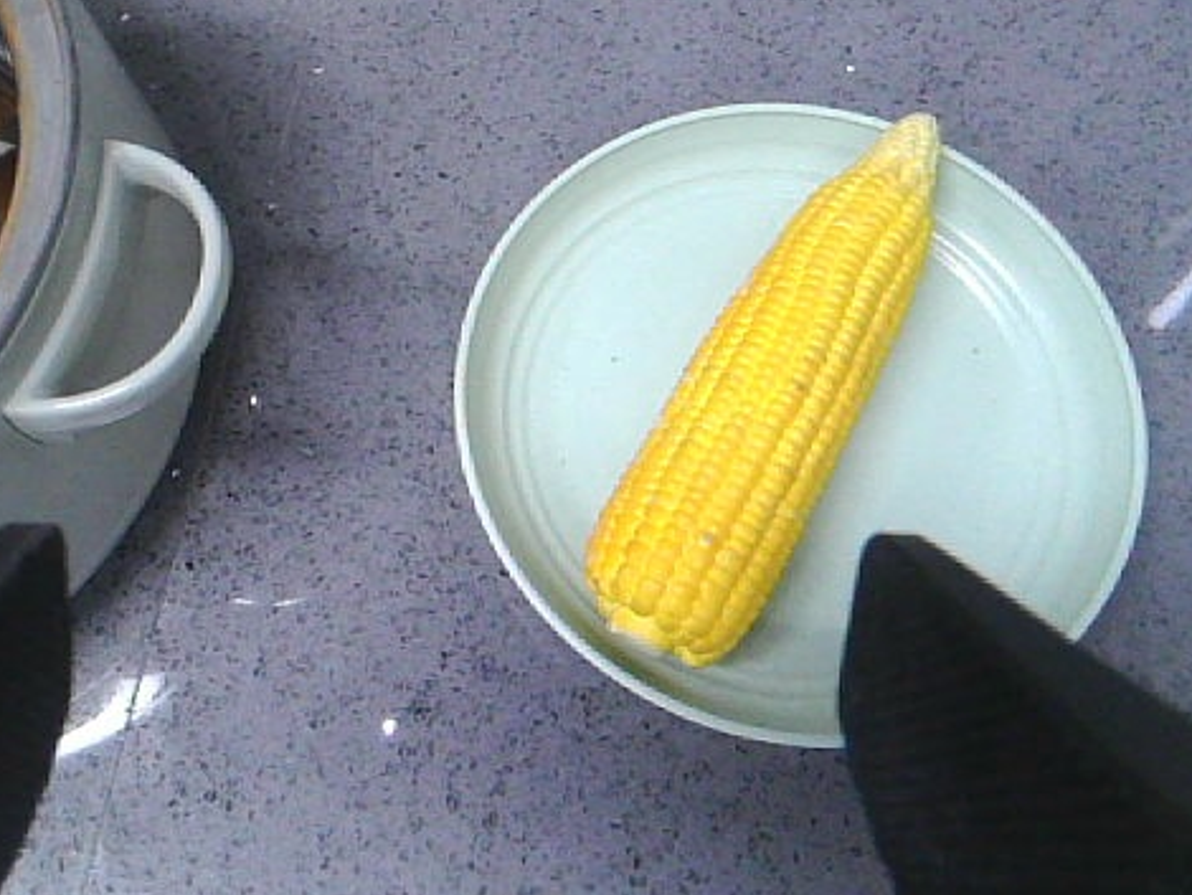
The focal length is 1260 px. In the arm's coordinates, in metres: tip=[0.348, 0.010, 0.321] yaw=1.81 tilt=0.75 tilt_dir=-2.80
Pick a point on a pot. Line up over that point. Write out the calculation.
Pot: pixel (44, 422)
Going straight down, the gripper lands at: (537, 744)
Offset right in the image ≈ -0.106 m
Offset up in the image ≈ 0.063 m
Image right, in the arm's axes = (cos(yaw), sin(yaw)) = (cos(1.81), sin(1.81)) = (-0.237, 0.972)
Image up, in the arm's axes = (-sin(yaw), cos(yaw)) = (-0.972, -0.237)
Move = offset right * image right + offset up * image up = -0.106 * (-0.237, 0.972) + 0.063 * (-0.972, -0.237) = (-0.036, -0.118) m
Target = tip + move = (0.348, 0.010) + (-0.036, -0.118) = (0.312, -0.108) m
Distance to move = sqrt((-0.036)^2 + (-0.118)^2) = 0.123 m
Lined up before the move (within 0.02 m)? 0.123 >= 0.02, so no
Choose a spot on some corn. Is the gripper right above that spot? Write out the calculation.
Corn: pixel (703, 523)
Going straight down, the gripper lands at: (537, 744)
Offset right in the image ≈ 0.046 m
Offset up in the image ≈ 0.054 m
Image right, in the arm's axes = (cos(yaw), sin(yaw)) = (cos(1.81), sin(1.81)) = (-0.237, 0.972)
Image up, in the arm's axes = (-sin(yaw), cos(yaw)) = (-0.972, -0.237)
Move = offset right * image right + offset up * image up = 0.046 * (-0.237, 0.972) + 0.054 * (-0.972, -0.237) = (-0.063, 0.032) m
Target = tip + move = (0.348, 0.010) + (-0.063, 0.032) = (0.285, 0.042) m
Distance to move = sqrt((-0.063)^2 + 0.032^2) = 0.071 m
Lined up (within 0.02 m)? 0.071 >= 0.02, so no
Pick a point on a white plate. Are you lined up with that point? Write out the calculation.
White plate: pixel (995, 447)
Going straight down, the gripper lands at: (537, 744)
Offset right in the image ≈ 0.139 m
Offset up in the image ≈ 0.085 m
Image right, in the arm's axes = (cos(yaw), sin(yaw)) = (cos(1.81), sin(1.81)) = (-0.237, 0.972)
Image up, in the arm's axes = (-sin(yaw), cos(yaw)) = (-0.972, -0.237)
Move = offset right * image right + offset up * image up = 0.139 * (-0.237, 0.972) + 0.085 * (-0.972, -0.237) = (-0.116, 0.115) m
Target = tip + move = (0.348, 0.010) + (-0.116, 0.115) = (0.232, 0.125) m
Distance to move = sqrt((-0.116)^2 + 0.115^2) = 0.163 m
Lined up (within 0.02 m)? 0.163 >= 0.02, so no
